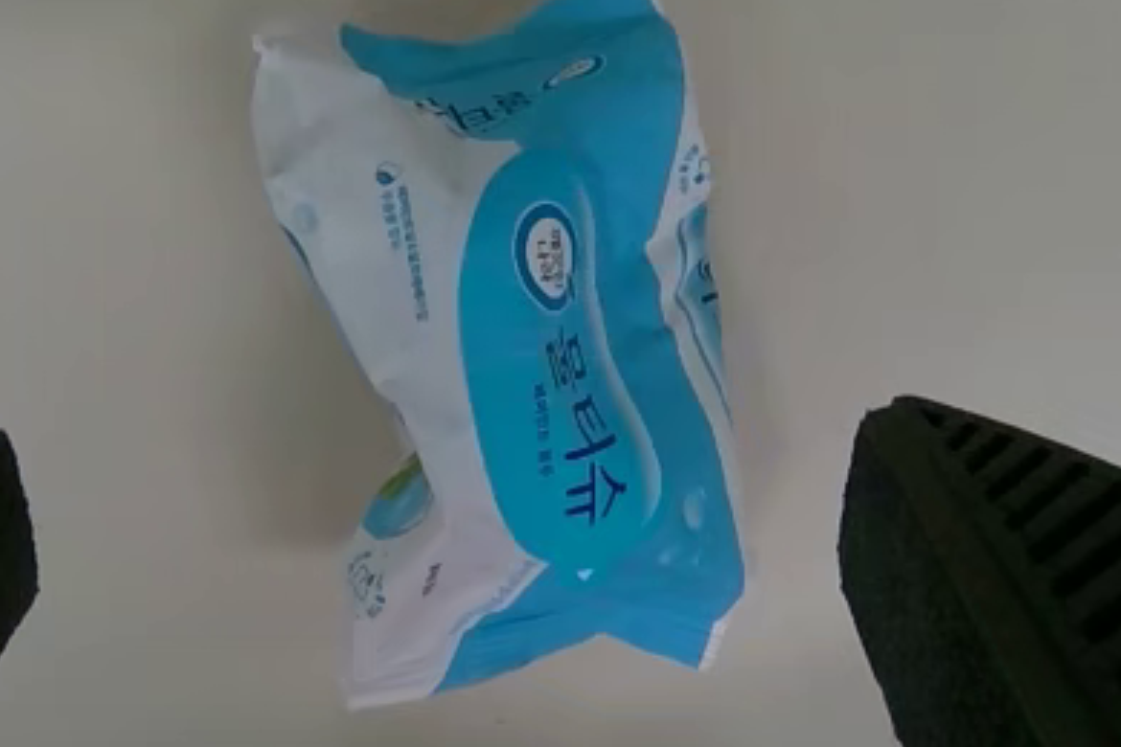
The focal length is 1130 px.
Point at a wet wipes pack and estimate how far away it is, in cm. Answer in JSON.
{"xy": [487, 199], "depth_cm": 18.8}
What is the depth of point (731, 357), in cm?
26.0
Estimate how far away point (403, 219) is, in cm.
18.8
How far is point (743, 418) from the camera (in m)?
0.26
